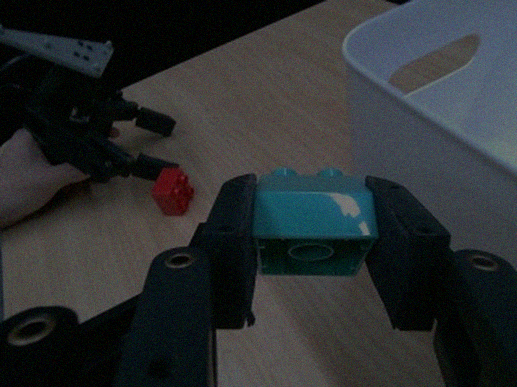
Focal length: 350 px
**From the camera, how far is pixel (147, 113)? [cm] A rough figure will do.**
39cm

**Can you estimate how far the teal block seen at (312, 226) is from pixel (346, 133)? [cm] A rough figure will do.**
28cm

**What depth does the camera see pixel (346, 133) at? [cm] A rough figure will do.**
36cm

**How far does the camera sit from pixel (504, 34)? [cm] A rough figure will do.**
24cm

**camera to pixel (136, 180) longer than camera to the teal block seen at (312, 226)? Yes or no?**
yes

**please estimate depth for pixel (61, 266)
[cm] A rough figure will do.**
32cm

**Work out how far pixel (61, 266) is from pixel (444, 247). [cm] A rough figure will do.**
33cm

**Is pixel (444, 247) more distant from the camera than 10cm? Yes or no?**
no

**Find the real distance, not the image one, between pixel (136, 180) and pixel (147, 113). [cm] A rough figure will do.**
7cm

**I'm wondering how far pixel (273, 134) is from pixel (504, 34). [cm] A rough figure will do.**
22cm

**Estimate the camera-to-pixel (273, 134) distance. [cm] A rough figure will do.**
38cm

